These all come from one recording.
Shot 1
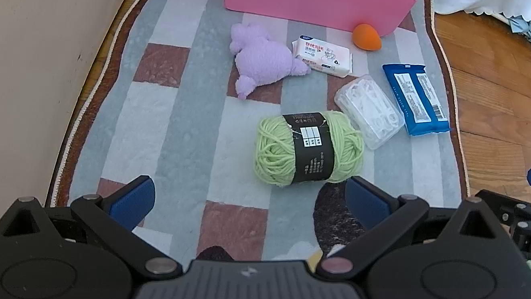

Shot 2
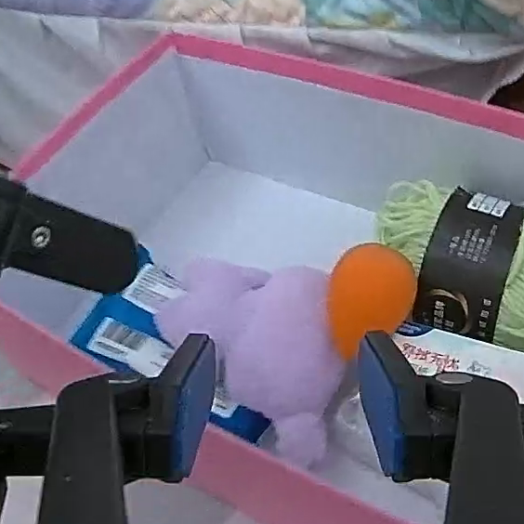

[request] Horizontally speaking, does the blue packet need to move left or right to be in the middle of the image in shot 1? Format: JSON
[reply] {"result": "left"}
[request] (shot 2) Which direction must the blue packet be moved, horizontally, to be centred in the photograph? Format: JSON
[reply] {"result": "right"}
